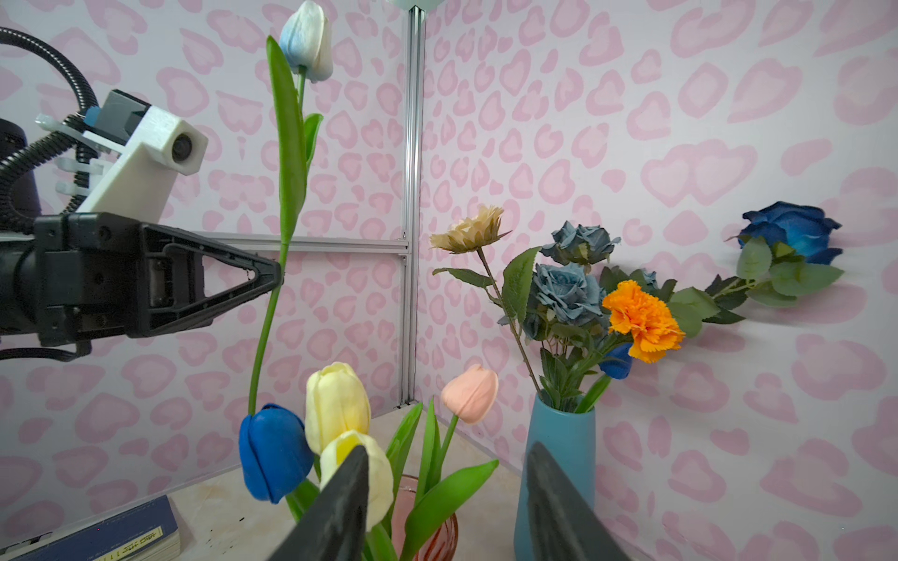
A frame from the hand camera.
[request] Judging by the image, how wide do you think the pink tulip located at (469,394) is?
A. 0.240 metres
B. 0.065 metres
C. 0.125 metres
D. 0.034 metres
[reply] D
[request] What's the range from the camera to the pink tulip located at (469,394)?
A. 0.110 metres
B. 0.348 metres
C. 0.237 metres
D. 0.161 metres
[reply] C
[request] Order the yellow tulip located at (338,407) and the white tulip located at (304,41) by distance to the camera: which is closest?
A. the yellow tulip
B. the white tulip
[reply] A
